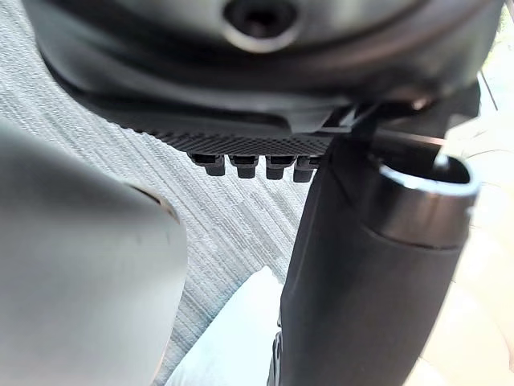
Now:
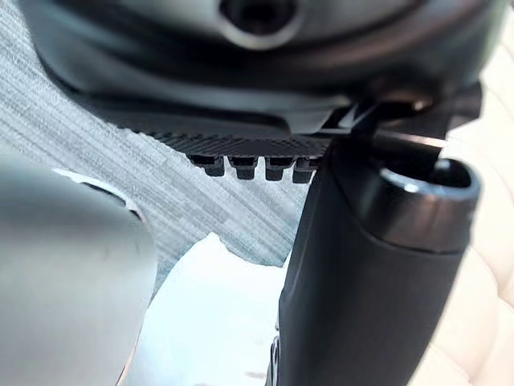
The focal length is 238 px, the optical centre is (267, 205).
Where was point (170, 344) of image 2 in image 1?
[243, 353]
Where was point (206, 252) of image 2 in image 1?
[265, 279]
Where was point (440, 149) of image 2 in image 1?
on the gripper
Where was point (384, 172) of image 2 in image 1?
on the gripper
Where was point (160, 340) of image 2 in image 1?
[228, 349]
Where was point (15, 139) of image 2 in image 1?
[133, 153]
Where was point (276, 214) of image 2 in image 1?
hidden
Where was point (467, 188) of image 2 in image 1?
on the gripper
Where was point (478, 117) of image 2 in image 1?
on the gripper
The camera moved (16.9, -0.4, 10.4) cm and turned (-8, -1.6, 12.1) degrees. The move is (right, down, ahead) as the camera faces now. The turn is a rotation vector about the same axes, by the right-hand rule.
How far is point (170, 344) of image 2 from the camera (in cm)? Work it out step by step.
Match in image 1: (243, 353)
Lens distortion: small
Corrected for the turn = (243, 353) rotated by (8, 1.6, -12.1) degrees = (277, 311)
Shift in x = 277 - 170 = 107 px
Pixels from centre = 277 - 267 = 10 px
Depth = (focal length * move right - pixels from centre * move ahead) / shift = (238 * 16.9 - 10 * 10.4) / 107 = (4022.2 - 104) / 107 = 3918.2 / 107 = 36.6 cm
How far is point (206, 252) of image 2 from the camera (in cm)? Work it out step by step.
Match in image 1: (265, 279)
Lens distortion: small
Corrected for the turn = (265, 279) rotated by (8, 1.6, -12.1) degrees = (283, 242)
Shift in x = 283 - 206 = 77 px
Pixels from centre = 283 - 267 = 16 px
Depth = (focal length * move right - pixels from centre * move ahead) / shift = (238 * 16.9 - 16 * 10.4) / 77 = (4022.2 - 166.4) / 77 = 3855.8 / 77 = 50.1 cm
